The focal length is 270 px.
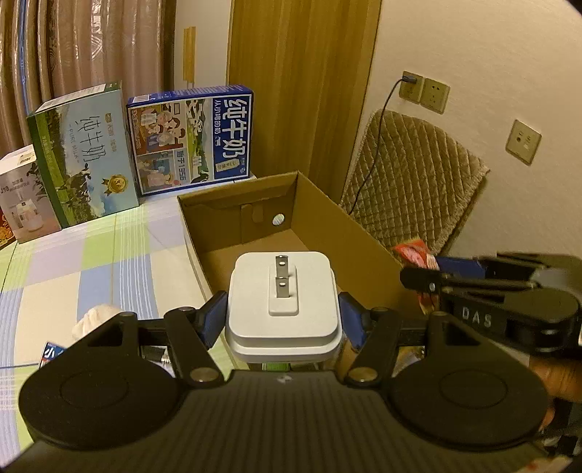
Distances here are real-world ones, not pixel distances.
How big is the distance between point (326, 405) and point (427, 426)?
23mm

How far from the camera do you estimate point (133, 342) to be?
0.070 metres

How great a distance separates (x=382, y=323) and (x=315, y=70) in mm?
799

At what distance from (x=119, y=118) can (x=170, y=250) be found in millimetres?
276

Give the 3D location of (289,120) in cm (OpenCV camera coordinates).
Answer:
(1.6, -33.0, 76.7)

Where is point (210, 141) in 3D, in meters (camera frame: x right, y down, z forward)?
(-0.168, -0.204, 0.581)

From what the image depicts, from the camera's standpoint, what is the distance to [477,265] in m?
0.175

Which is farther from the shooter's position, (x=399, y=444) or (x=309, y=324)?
(x=309, y=324)

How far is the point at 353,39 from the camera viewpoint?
0.685 meters

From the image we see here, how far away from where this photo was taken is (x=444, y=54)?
1.798ft

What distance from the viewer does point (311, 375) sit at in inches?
2.42

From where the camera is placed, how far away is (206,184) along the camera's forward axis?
0.647 m

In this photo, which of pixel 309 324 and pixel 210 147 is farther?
pixel 210 147

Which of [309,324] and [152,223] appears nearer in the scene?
[309,324]

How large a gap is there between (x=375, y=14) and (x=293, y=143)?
551 millimetres

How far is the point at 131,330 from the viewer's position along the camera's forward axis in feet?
0.248

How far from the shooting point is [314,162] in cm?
92.7

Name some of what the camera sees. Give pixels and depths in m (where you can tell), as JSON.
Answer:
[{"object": "single white plug adapter", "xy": [284, 305], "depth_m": 0.129}, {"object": "checked table", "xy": [73, 269], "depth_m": 0.396}, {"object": "blue milk carton", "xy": [193, 137], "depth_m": 0.558}, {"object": "green milk carton", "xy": [88, 152], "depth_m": 0.416}, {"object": "white box", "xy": [22, 197]}]
